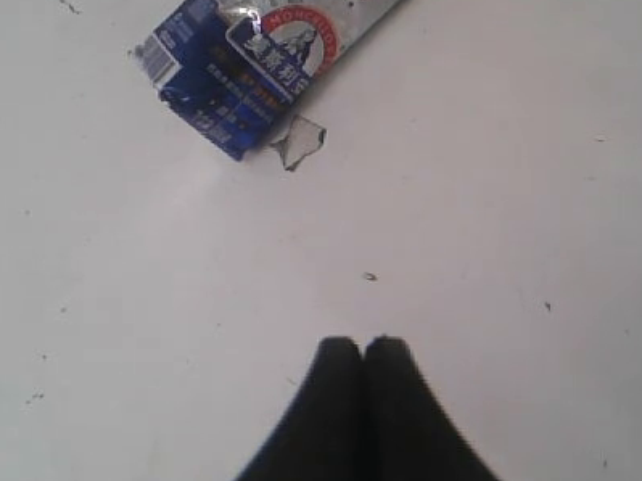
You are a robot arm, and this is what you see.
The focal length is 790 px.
The surface at (224, 383) — depth?
[a] 12.1 cm [b] 25.7 cm
Answer: b
please estimate depth for the surface at (0, 364)
[a] 32.4 cm [b] 49.9 cm
Answer: a
Find the depth of the surface at (414, 324).
[a] 22.7 cm [b] 10.4 cm
Answer: a
depth of the surface at (52, 472)
[a] 10.0 cm [b] 16.8 cm [c] 28.2 cm
Answer: c
Estimate the distance from the camera to the surface at (250, 280).
[a] 14.9 cm [b] 27.0 cm
Answer: b
